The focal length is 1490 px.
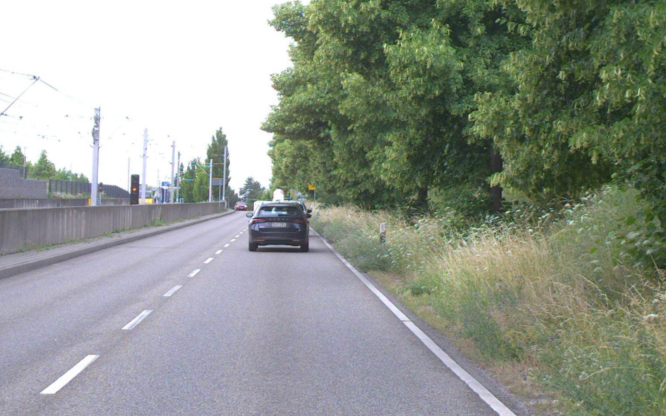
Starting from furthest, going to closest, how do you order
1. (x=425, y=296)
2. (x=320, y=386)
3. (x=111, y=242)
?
(x=111, y=242) → (x=425, y=296) → (x=320, y=386)

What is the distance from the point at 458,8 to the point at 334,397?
16733 millimetres

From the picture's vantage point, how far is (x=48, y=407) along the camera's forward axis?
35.7ft

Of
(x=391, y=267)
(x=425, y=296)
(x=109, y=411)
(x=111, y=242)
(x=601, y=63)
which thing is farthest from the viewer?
(x=111, y=242)

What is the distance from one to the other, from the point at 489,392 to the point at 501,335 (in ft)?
8.56

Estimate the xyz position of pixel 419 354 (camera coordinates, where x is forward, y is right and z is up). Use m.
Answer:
(15.05, 0.88, -1.47)

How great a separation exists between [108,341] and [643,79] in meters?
6.38

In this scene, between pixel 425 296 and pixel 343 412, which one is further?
pixel 425 296

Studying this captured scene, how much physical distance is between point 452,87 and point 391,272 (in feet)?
16.7

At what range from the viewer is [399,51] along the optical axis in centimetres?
2635

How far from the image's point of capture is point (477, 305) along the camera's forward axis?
17848mm

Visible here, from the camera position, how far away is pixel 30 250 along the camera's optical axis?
34749mm

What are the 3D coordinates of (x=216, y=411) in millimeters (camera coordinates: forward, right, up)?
(10807, -848, -1469)

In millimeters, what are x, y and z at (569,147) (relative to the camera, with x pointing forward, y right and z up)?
(15916, 2514, 635)

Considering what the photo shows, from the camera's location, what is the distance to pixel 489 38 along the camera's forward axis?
28170 millimetres

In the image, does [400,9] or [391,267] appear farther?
[391,267]

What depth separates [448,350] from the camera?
50.4 ft

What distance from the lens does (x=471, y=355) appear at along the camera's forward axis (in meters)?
15.0

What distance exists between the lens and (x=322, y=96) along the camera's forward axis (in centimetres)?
4263

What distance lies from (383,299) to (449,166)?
7.75m

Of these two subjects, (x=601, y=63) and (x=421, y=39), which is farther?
(x=421, y=39)

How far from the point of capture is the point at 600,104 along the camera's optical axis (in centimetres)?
1528

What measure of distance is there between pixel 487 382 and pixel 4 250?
20.8m
